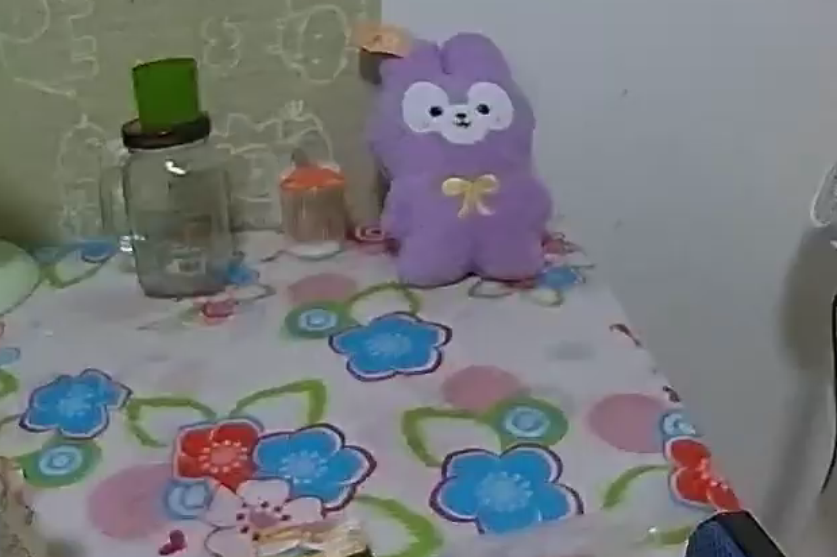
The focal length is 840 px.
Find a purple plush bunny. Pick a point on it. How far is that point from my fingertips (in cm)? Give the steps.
Where the fingertips would meet: at (344, 509), depth: about 12.9 cm
Purple plush bunny: at (467, 204), depth: about 64.4 cm
Ahead = object depth - fingertip depth = 64.4 - 12.9 = 51.5 cm
Right of the fingertips: about 10.0 cm
Down from the fingertips: about -9.5 cm
Total distance = sqrt(ahead^2 + right^2 + down^2) = sqrt(51.5^2 + 10.0^2 + (-9.5)^2) = 53.3 cm
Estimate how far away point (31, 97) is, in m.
0.75
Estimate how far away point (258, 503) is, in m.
0.44
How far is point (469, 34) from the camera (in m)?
0.71
